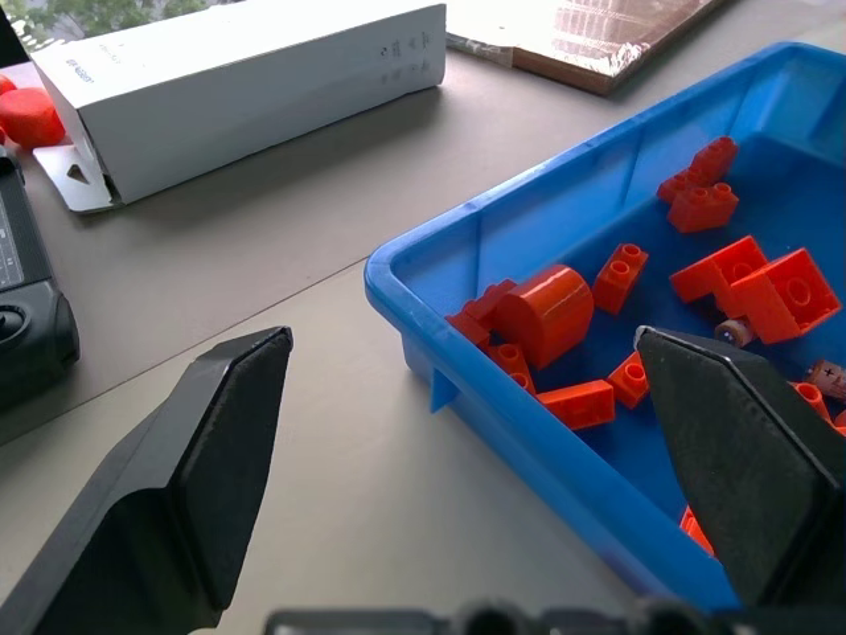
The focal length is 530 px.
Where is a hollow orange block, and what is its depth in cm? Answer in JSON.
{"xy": [583, 404], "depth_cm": 19.5}
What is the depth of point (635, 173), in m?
0.268
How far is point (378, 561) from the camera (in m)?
0.173
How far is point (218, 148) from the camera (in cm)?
31.3
